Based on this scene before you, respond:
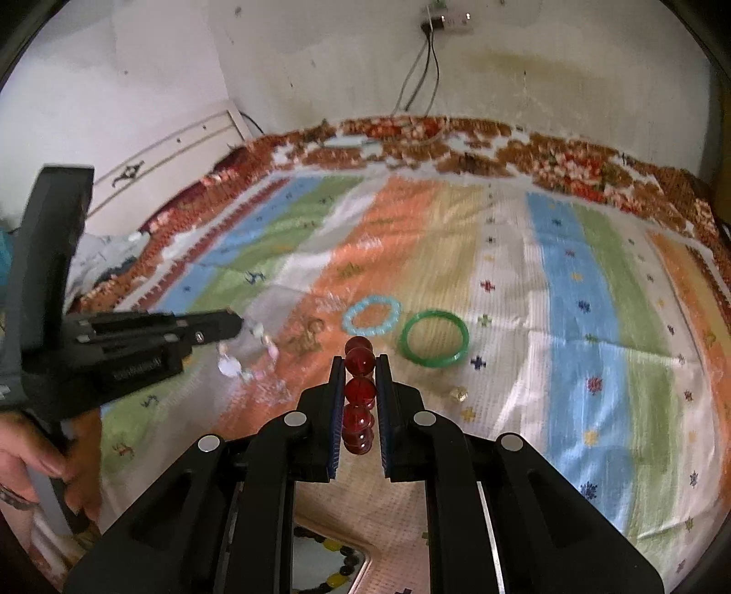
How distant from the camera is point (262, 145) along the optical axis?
92.4 centimetres

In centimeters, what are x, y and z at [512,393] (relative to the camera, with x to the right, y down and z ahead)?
(14.1, 9.0, 23.2)

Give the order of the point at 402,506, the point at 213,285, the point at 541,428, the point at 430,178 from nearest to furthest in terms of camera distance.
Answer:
the point at 402,506
the point at 541,428
the point at 213,285
the point at 430,178

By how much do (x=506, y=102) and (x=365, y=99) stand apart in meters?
0.502

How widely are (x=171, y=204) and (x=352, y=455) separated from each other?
91.5 cm

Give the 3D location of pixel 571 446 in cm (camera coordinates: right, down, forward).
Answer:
(19.0, 13.5, 18.0)

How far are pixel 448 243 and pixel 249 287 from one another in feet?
1.012

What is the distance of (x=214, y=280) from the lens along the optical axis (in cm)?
42.3

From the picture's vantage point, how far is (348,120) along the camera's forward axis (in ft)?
2.979

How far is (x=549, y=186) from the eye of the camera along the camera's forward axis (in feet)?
1.729

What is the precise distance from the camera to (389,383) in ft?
0.319

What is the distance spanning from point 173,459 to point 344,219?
462 mm

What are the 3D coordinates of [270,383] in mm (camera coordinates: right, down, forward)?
(-100, 89, 278)

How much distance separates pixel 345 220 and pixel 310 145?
559mm

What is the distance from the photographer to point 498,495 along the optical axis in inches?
2.14

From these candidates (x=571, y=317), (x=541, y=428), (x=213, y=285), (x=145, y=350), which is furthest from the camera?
(x=213, y=285)

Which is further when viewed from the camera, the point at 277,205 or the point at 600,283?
the point at 277,205

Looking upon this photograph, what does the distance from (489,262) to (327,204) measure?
13.62 inches

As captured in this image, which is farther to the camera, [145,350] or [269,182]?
[269,182]

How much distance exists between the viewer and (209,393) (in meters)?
0.266

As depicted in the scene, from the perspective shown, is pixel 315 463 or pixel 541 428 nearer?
pixel 315 463

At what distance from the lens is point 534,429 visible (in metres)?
0.202

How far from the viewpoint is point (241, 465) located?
0.204 feet
